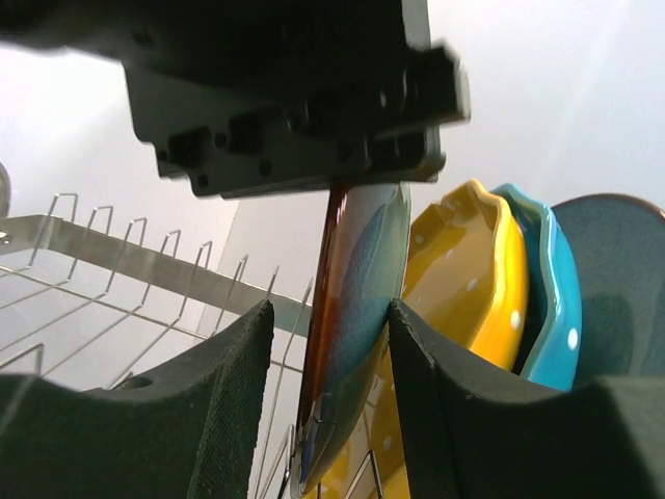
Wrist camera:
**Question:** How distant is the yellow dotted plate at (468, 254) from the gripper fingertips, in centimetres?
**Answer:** 10.3 centimetres

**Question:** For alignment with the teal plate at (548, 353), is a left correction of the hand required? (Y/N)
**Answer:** N

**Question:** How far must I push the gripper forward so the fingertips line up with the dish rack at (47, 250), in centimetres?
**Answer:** 13.8 centimetres

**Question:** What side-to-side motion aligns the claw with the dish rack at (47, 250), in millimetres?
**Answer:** left: 239 millimetres

